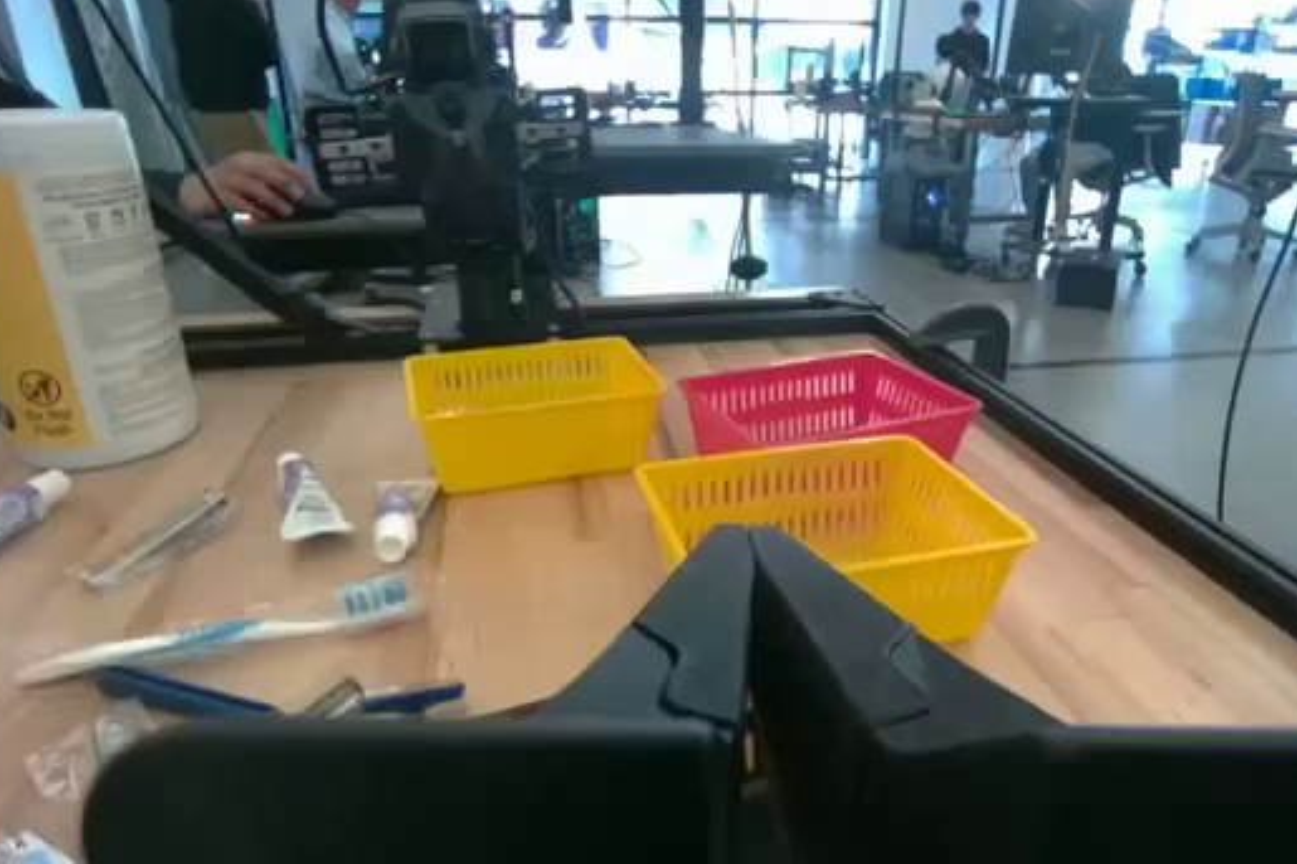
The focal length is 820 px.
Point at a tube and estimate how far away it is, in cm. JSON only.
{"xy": [13, 510], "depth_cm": 44.0}
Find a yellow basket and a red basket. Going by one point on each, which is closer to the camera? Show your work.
Yellow basket: at (892, 515), depth ≈ 43.8 cm
Red basket: at (842, 396), depth ≈ 55.6 cm
Depths: 43.8 < 55.6
Closer: yellow basket
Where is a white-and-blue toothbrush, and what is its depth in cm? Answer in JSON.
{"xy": [371, 600], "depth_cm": 37.3}
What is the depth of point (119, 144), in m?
0.491
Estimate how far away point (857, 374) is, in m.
0.557
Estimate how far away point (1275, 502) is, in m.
2.221
